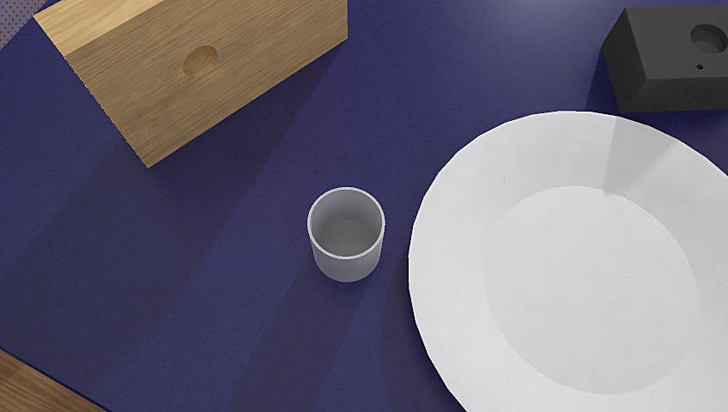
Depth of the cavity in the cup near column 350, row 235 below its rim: 0.053 m
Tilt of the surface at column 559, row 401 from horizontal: 17 deg
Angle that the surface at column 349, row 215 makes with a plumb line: 1 deg
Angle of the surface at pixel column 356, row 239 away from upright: 90 deg
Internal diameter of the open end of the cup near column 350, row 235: 0.047 m
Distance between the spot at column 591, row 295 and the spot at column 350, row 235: 0.177 m
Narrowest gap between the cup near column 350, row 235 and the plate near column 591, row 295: 0.019 m
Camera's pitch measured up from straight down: 23 deg
